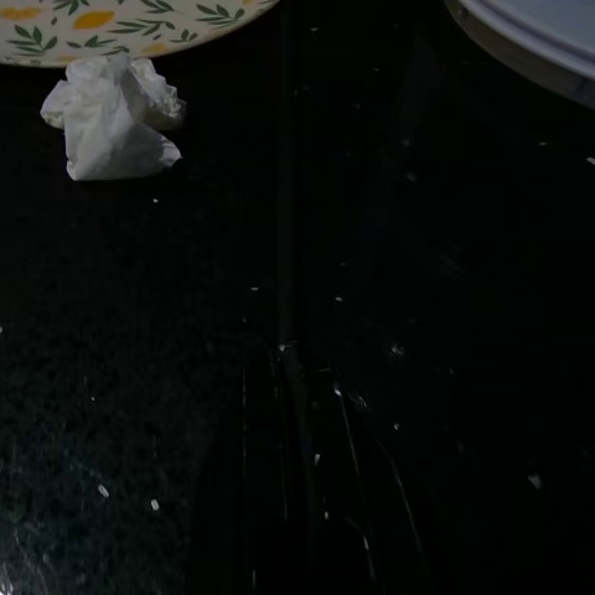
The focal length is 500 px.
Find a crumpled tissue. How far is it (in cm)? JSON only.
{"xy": [114, 118], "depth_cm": 16.3}
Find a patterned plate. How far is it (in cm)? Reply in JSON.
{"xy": [68, 20], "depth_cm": 23.5}
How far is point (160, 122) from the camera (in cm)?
17.7
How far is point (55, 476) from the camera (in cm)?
11.7
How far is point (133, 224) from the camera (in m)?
0.16
